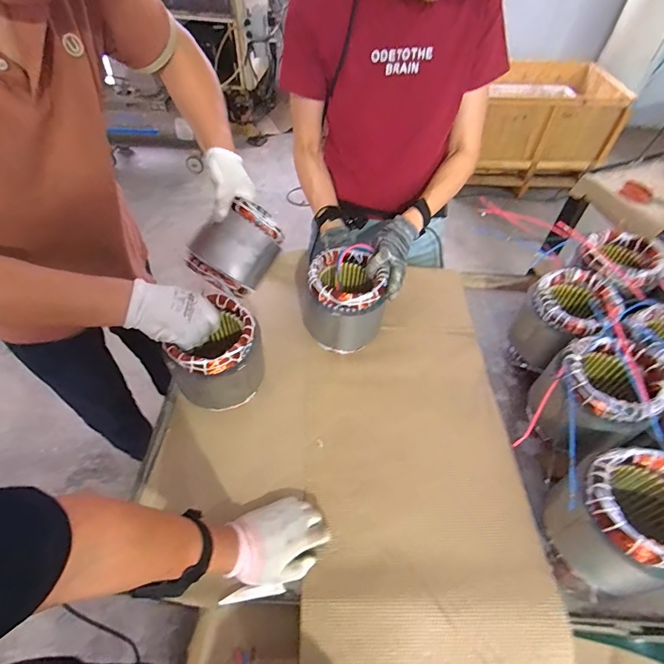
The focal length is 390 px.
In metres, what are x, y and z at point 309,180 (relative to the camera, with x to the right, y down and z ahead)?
(-0.051, -0.341, 0.878)

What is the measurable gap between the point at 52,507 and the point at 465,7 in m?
0.920

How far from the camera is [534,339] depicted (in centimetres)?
73.8

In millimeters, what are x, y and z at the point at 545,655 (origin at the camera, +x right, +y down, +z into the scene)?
(278, 422, 508)

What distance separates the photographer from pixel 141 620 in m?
1.162

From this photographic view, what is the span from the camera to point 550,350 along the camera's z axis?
0.712 m

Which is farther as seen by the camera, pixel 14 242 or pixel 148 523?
pixel 14 242

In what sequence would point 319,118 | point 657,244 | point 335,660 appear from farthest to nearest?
point 657,244
point 319,118
point 335,660

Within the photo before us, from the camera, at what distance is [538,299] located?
72.0 cm

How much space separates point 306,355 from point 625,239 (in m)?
0.717

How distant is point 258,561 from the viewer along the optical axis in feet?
1.719

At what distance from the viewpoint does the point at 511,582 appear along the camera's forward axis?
0.540 m

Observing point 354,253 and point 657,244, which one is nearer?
point 354,253

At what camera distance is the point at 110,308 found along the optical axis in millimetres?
554

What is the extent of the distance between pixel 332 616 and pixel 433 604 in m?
0.136

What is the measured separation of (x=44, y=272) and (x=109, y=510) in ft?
1.135

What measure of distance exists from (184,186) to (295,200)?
0.762m

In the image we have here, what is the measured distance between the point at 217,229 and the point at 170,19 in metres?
0.361

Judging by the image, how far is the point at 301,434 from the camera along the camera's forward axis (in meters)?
0.688

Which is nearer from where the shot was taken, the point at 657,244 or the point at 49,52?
the point at 49,52

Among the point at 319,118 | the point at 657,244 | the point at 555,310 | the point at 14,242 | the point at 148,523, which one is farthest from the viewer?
the point at 657,244

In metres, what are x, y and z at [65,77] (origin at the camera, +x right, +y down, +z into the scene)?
(-0.369, -0.352, 0.540)

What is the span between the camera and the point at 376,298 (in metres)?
0.691
